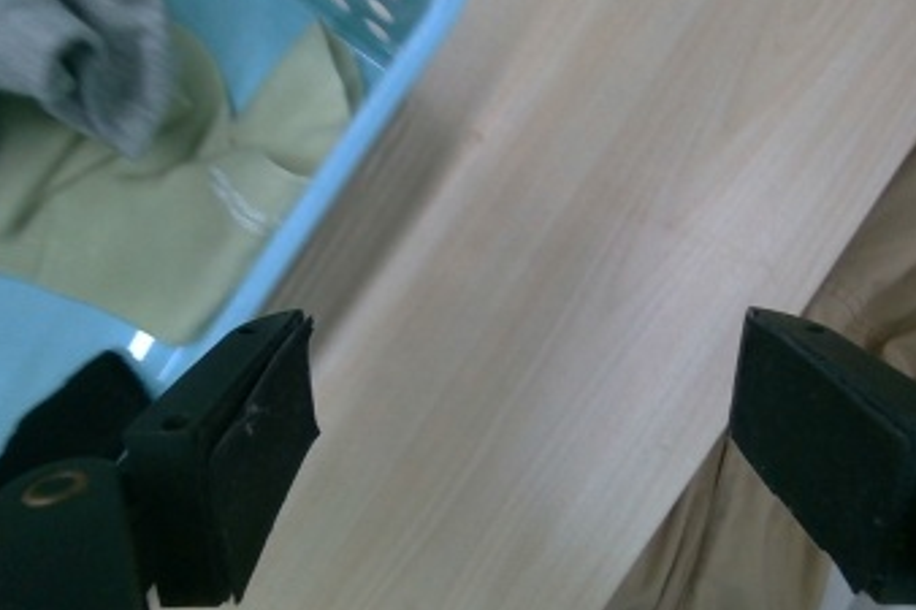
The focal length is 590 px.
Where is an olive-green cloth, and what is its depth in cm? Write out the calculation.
Position in the image: (136, 234)
Endpoints: (97, 304), (201, 48)
Span in pixels = √((201 − 97)² + (304 − 48)²) = 276 px
Real span ≈ 9.0 cm
Distance from the camera = focal length × real span ÷ span in pixels = 590 × 9.0 ÷ 276 = 19.2 cm
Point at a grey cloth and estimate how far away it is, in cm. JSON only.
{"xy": [50, 42], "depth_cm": 15.1}
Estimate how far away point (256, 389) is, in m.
0.076
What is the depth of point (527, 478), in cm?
23.0
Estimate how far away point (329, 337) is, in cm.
20.9
